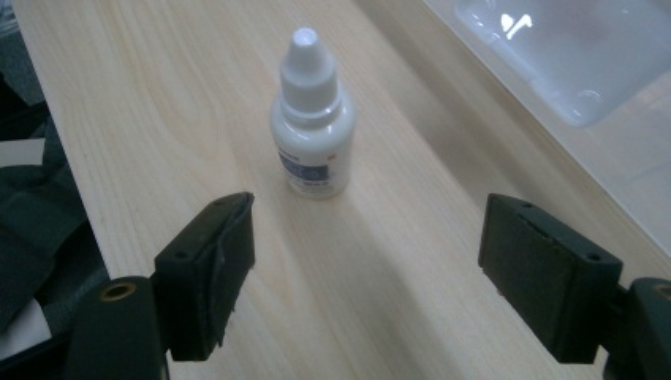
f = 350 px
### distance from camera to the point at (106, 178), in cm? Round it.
~16 centimeters

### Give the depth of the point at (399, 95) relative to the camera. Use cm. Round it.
~18 centimeters

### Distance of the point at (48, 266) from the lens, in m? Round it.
~0.20 meters

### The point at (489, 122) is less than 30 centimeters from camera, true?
yes

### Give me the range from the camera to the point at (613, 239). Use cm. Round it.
~15 centimeters

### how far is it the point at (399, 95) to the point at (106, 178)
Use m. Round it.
~0.15 meters

